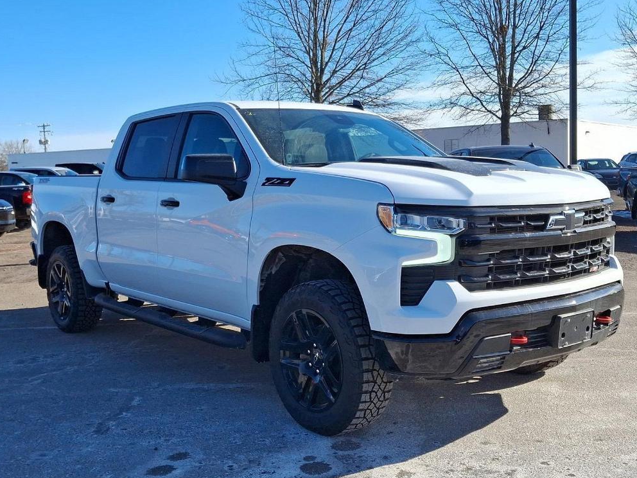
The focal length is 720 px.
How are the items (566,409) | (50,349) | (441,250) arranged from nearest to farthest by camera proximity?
(441,250), (566,409), (50,349)

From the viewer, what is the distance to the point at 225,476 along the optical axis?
3594 mm

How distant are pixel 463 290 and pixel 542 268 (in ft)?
1.90

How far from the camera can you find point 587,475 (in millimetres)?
3516

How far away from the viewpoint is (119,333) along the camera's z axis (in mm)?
6952

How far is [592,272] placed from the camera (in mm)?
4202

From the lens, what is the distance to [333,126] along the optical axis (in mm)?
5109

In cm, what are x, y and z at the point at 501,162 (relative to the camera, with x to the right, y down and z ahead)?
(123, -51, 481)

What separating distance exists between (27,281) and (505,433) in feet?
27.7

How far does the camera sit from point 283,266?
442cm

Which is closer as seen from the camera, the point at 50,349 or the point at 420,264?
the point at 420,264

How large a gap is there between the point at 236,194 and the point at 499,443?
216 cm

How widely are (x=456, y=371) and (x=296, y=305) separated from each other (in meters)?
0.99

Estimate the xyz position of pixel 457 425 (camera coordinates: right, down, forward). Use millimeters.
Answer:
(822, 1102, 4250)

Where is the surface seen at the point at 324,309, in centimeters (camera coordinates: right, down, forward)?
(3, 38, 388)

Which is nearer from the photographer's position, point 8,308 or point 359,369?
point 359,369

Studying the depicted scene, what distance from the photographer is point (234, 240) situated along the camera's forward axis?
4.56 metres

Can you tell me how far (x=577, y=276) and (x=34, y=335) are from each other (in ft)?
16.8

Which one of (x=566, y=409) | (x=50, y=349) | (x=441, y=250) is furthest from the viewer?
(x=50, y=349)

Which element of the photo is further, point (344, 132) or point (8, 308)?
point (8, 308)

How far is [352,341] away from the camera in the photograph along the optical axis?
148 inches

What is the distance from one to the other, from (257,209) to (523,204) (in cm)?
158

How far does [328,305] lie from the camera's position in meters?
3.85
